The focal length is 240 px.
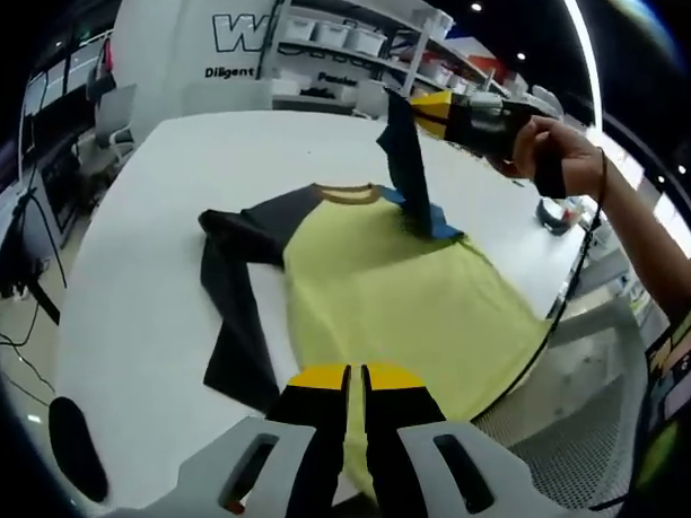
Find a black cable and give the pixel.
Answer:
[570,290]

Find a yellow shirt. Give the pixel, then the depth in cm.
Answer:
(405, 293), 27.5 cm

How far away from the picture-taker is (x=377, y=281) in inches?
11.02

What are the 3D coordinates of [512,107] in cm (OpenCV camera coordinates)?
(15.9, -14.7, 15.4)

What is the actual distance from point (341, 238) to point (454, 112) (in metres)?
0.21

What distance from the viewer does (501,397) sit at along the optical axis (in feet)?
0.62

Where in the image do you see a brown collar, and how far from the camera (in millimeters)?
(347,193), 421 millimeters

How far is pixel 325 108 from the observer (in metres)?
2.21

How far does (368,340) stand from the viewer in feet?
0.72

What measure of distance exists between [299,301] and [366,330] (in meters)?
0.07

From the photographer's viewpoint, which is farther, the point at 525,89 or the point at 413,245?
the point at 525,89

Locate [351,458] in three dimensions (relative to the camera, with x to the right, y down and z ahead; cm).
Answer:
(0.3, 15.1, 13.5)

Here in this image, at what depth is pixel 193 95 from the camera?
714 mm

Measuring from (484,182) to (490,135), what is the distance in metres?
0.78

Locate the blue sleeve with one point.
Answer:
(408, 169)

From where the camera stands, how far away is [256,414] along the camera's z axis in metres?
0.15

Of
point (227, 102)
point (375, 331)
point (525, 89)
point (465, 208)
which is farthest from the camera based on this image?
point (525, 89)

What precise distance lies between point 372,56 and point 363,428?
100.71 inches

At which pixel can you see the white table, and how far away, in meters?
(157, 237), 0.247 meters

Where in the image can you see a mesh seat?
[563, 440]

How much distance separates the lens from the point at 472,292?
0.994 feet

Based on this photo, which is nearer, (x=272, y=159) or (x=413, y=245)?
(x=413, y=245)

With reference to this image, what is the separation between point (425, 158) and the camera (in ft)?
2.51
